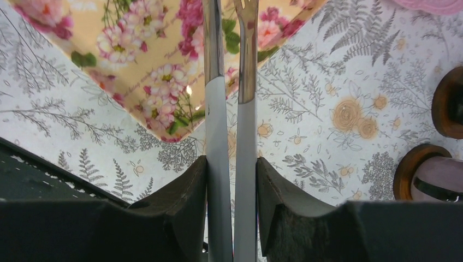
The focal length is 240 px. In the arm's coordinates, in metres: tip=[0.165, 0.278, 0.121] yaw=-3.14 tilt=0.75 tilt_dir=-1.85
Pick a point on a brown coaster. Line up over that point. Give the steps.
Brown coaster: at (426, 151)
Spot straight below the gripper: (232, 162)
Offset right in the picture ≈ 0.323 m
Offset up in the picture ≈ -0.041 m (measured in the arm's xy plane; from this camera angle, the point appears above the landing spot)
Picture right, in the arm's axes = (cos(yaw), sin(yaw)) = (cos(-3.14), sin(-3.14)) = (-1.000, -0.002)
Picture up, in the arm's axes = (-sin(yaw), cos(yaw)) = (0.002, -1.000)
Move = offset right × picture right + offset up × picture up = 0.323 × (-1.000, -0.002) + (-0.041) × (0.002, -1.000) = (-0.323, 0.040) m
Goal = tip + move = (0.165, 0.278) + (-0.323, 0.040) = (-0.158, 0.318) m
Distance to move = √((-0.323)² + 0.040²) = 0.325 m
Already lined up (within 0.02 m)? 0.325 ≥ 0.02, so no
